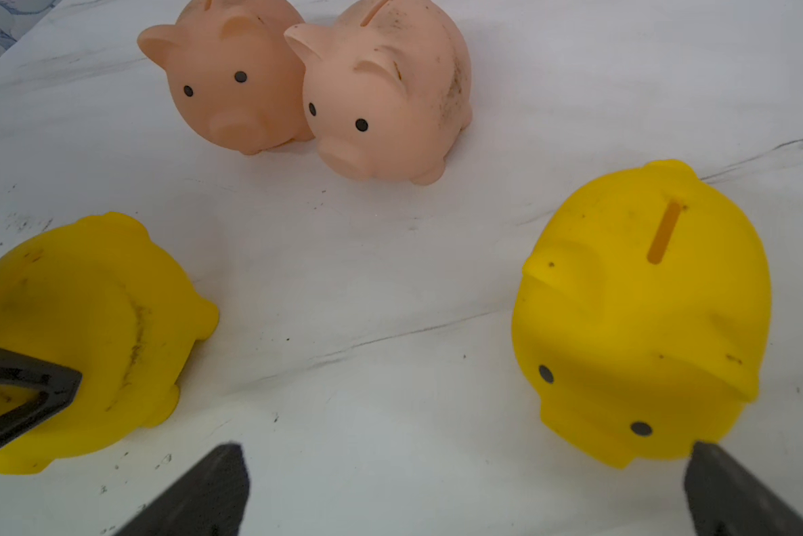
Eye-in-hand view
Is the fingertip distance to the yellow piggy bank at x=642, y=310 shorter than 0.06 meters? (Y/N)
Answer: N.
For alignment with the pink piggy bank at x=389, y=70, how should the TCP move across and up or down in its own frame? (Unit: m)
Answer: Left: 0.039 meters, up: 0.046 meters.
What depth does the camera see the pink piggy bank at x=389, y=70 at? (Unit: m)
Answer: Around 0.234 meters.
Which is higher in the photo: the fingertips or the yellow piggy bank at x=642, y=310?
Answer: The yellow piggy bank at x=642, y=310.
